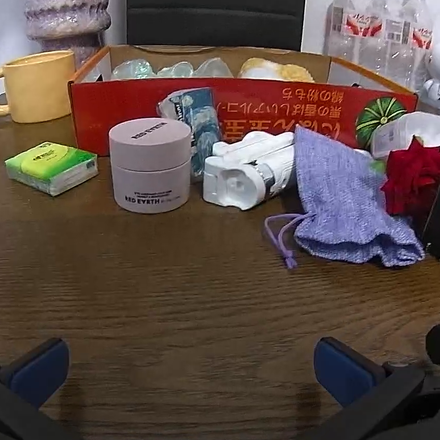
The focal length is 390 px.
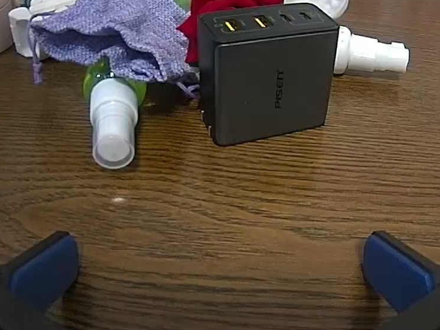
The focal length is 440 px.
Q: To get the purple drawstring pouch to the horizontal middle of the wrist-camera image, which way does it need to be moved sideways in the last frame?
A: Right.
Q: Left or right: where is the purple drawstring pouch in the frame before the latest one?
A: Right.
